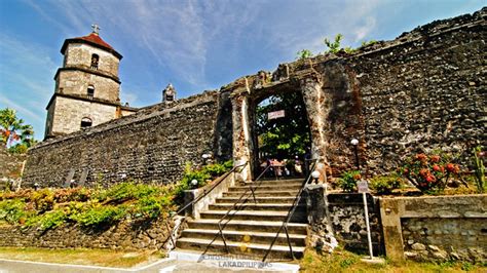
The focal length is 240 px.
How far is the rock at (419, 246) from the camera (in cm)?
443.9
